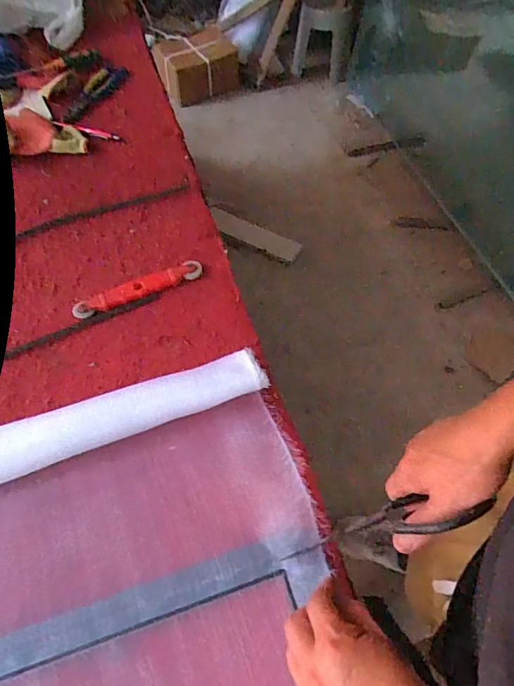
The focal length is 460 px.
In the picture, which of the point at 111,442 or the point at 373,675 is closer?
the point at 373,675

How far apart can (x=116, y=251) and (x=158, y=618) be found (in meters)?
0.52

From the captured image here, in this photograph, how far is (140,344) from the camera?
662mm

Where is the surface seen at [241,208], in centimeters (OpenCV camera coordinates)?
(-7.2, -61.6, 211.6)

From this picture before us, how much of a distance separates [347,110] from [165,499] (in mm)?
2373

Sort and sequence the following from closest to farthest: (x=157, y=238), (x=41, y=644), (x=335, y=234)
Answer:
(x=41, y=644) < (x=157, y=238) < (x=335, y=234)

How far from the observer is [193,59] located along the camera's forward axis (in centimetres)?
243.8

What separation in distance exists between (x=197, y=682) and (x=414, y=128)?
269.9 centimetres

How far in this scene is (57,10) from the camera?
1.08 meters

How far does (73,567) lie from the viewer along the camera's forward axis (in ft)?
1.67

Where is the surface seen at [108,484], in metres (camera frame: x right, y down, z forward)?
(-0.180, 0.171, 0.560)

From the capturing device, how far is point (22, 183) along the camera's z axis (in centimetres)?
81.1

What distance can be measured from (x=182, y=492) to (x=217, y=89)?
2.54 metres

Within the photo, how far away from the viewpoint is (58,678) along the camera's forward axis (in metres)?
0.46

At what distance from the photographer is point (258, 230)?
1.87 meters

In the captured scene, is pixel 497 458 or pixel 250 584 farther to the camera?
pixel 250 584

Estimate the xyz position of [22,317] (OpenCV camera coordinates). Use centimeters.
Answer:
(-34.6, -3.8, 68.2)

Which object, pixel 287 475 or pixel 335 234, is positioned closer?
pixel 287 475

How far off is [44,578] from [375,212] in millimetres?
1920

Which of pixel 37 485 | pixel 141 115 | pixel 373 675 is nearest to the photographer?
pixel 373 675

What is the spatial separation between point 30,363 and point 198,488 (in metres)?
0.30

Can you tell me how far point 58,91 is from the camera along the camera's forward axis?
0.94m

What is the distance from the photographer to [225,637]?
47.6 centimetres
